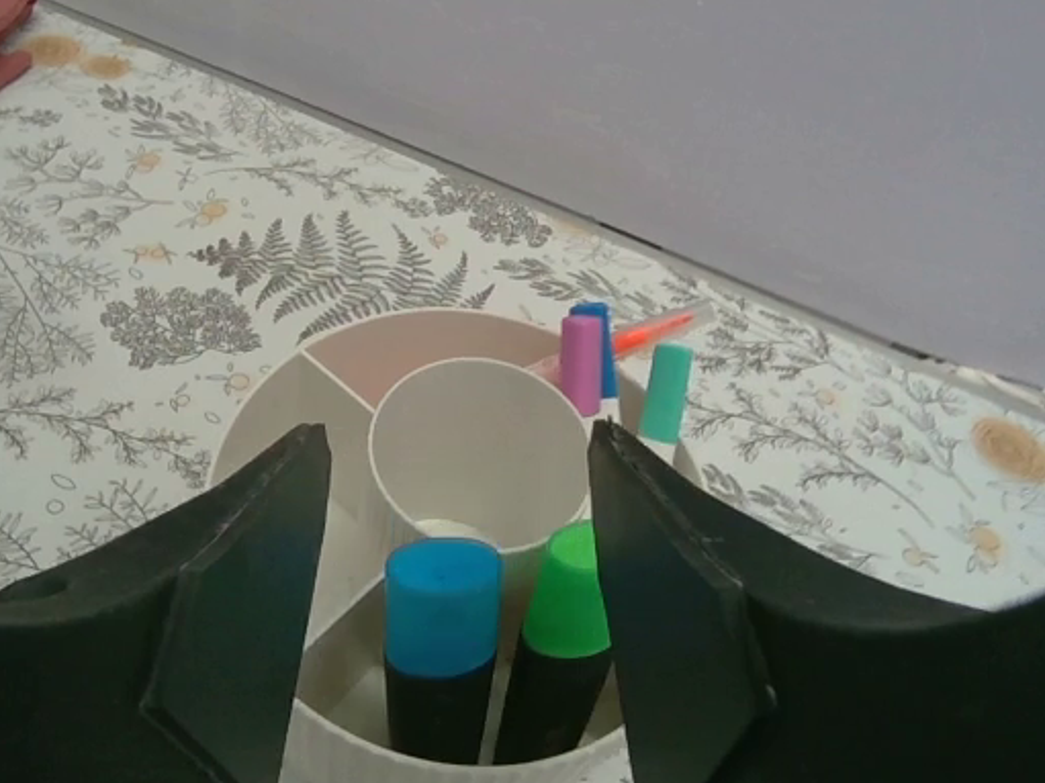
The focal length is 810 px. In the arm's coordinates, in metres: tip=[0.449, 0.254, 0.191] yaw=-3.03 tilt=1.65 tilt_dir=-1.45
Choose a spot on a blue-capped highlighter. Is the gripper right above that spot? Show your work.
Blue-capped highlighter: pixel (444, 581)
Spot straight below the gripper: (433, 556)
Gap right in the image ≈ 0.002 m
Gap up in the image ≈ -0.006 m
Image right, in the arm's axes = (cos(yaw), sin(yaw)) = (cos(-3.03), sin(-3.03)) = (-0.994, -0.111)
Image up, in the arm's axes = (-sin(yaw), cos(yaw)) = (0.111, -0.994)
Move = gap right × image right + gap up × image up = 0.002 × (-0.994, -0.111) + (-0.006) × (0.111, -0.994) = (-0.003, 0.006) m
Goal = tip + move = (0.449, 0.254) + (-0.003, 0.006) = (0.446, 0.260) m
Length of the move = √((-0.003)² + 0.006²) = 0.007 m
Lined up (within 0.02 m)? 0.007 < 0.02, so yes
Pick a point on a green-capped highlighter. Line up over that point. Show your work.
Green-capped highlighter: pixel (561, 657)
Spot straight below the gripper: (433, 556)
Gap right in the image ≈ 0.033 m
Gap up in the image ≈ -0.011 m
Image right, in the arm's axes = (cos(yaw), sin(yaw)) = (cos(-3.03), sin(-3.03)) = (-0.994, -0.111)
Image up, in the arm's axes = (-sin(yaw), cos(yaw)) = (0.111, -0.994)
Move = gap right × image right + gap up × image up = 0.033 × (-0.994, -0.111) + (-0.011) × (0.111, -0.994) = (-0.034, 0.007) m
Goal = tip + move = (0.449, 0.254) + (-0.034, 0.007) = (0.415, 0.261) m
Length of the move = √((-0.034)² + 0.007²) = 0.035 m
Lined up before moving (within 0.02 m)? 0.035 ≥ 0.02, so no
